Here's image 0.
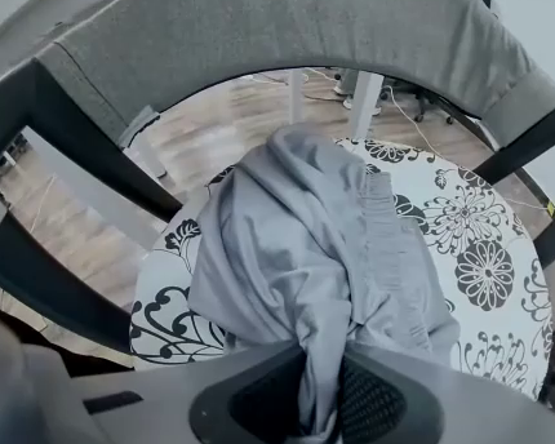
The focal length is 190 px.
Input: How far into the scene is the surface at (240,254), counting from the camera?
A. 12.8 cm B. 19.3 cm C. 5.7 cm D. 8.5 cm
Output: A. 12.8 cm
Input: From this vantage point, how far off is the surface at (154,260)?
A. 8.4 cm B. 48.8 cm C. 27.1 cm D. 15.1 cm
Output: D. 15.1 cm
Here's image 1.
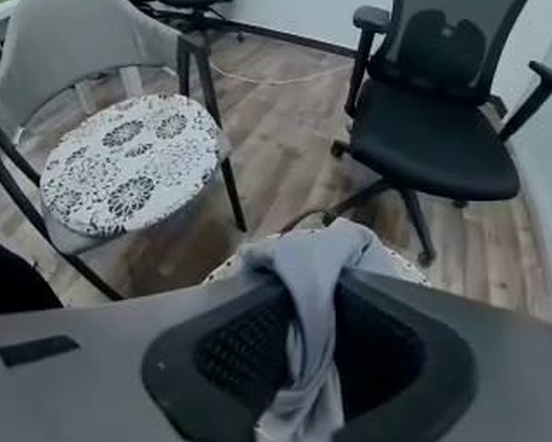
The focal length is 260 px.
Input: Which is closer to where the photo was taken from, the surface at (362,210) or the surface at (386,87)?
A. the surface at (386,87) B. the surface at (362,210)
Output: A. the surface at (386,87)
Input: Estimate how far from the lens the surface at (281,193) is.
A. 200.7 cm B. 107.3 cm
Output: B. 107.3 cm
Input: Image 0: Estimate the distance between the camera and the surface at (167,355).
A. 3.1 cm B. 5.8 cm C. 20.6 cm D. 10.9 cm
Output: D. 10.9 cm
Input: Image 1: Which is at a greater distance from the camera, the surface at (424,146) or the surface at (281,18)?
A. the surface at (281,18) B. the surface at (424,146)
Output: A. the surface at (281,18)
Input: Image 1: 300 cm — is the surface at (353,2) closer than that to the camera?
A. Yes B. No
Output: A. Yes
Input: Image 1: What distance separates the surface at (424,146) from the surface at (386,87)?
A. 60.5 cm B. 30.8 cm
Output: B. 30.8 cm
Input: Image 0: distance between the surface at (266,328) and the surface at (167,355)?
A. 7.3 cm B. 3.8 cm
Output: A. 7.3 cm
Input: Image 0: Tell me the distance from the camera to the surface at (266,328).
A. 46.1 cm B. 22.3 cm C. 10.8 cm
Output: C. 10.8 cm
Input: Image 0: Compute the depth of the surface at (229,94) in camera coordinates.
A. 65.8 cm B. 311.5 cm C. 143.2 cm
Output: C. 143.2 cm
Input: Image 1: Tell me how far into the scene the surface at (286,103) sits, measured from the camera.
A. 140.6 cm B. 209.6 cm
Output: A. 140.6 cm
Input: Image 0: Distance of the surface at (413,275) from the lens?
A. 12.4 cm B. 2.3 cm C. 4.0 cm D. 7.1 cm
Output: A. 12.4 cm
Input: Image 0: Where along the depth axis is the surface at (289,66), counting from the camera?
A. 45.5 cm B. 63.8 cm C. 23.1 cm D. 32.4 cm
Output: C. 23.1 cm
